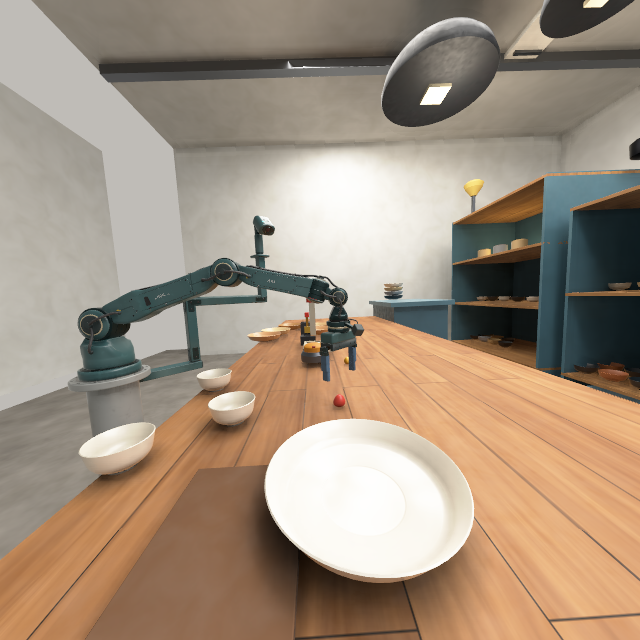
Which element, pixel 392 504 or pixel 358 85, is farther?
pixel 358 85

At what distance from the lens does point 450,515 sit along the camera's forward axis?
331 millimetres

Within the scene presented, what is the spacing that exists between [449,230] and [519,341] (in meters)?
2.41

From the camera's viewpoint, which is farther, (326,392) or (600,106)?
(600,106)

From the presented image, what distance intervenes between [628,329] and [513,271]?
6.637 ft

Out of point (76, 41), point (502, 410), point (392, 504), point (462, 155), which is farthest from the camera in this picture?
point (462, 155)

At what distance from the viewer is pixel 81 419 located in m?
2.39

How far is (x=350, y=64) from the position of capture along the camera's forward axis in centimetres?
294.0

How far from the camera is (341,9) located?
2.46 metres

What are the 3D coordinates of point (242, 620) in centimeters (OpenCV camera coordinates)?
(-7.6, 29.6, 23.8)

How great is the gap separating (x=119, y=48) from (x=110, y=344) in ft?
13.62

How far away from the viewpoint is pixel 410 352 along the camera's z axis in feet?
4.32

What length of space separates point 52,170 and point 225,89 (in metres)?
3.17

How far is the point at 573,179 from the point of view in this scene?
2.46m

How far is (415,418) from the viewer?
0.63 m

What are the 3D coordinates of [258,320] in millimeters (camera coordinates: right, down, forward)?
(-1254, 10, 4930)

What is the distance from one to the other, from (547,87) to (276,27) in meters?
3.94

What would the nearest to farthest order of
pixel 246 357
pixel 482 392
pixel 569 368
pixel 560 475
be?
pixel 560 475, pixel 482 392, pixel 246 357, pixel 569 368

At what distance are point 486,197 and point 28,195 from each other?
7.72 m

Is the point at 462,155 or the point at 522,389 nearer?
the point at 522,389

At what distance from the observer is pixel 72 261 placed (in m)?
4.17

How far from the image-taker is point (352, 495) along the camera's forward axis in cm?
38.7

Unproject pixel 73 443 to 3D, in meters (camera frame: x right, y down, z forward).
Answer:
(-2.014, 1.009, 1.975)
